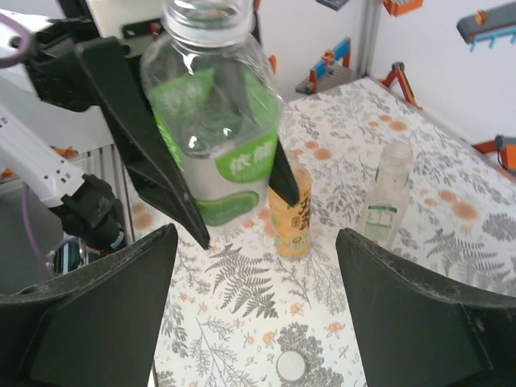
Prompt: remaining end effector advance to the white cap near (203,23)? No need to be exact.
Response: 3 cm

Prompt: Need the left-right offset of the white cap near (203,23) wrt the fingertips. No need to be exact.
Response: 2 cm to the left

